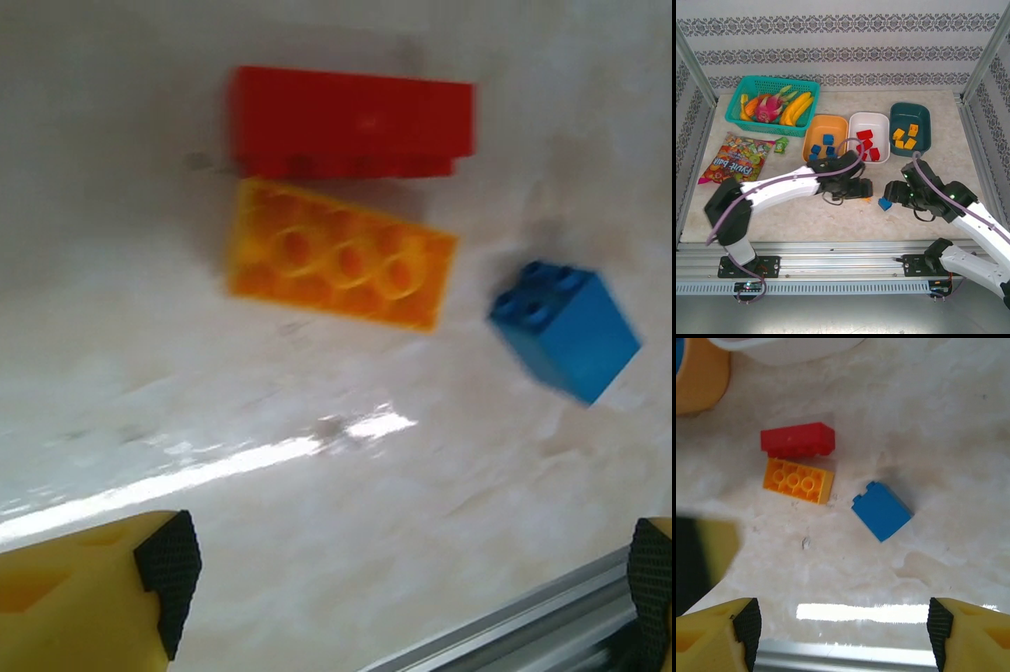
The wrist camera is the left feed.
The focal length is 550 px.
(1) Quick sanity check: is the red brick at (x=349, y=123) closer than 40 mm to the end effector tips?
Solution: No.
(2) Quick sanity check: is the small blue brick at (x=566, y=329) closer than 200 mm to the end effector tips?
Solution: Yes.
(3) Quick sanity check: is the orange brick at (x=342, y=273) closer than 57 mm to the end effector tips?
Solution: No.
